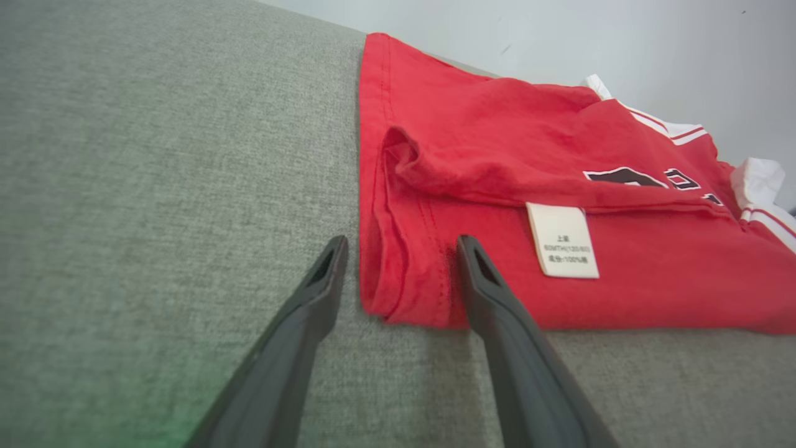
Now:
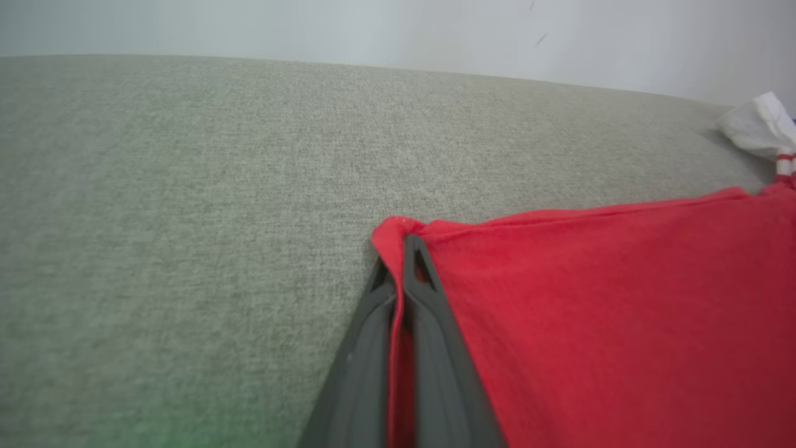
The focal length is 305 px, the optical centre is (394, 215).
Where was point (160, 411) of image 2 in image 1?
[166, 111]
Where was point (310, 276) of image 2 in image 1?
[267, 89]
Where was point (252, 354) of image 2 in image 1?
[224, 105]
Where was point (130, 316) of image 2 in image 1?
[154, 77]
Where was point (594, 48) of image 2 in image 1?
[546, 67]
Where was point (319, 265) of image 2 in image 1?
[274, 87]
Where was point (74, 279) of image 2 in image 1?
[120, 57]
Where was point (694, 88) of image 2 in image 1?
hidden
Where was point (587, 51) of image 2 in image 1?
[540, 68]
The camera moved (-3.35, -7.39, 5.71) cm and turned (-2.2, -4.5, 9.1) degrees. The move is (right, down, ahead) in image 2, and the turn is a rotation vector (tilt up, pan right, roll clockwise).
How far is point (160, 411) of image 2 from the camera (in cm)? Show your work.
Same point in image 1: (166, 111)
Lens distortion: too large to triangulate
Estimated depth ≈ 6.4 cm
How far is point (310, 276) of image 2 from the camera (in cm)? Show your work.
Same point in image 1: (267, 89)
Lens distortion: small
Corrected for the turn = (267, 89) rotated by (2.2, 4.5, -9.1) degrees = (274, 99)
Parallax in y = 99 - 276 = -177 px
Pixels from centre = 99 - 215 = -116 px
Depth = (focal length * move down - pixels from centre * move ahead) / parallax = (305 * (-7.39) - (-116) * 5.71) / (-177) = (-2253.95 - (-662.36)) / (-177) = -1591.59 / (-177) = 9.0 cm
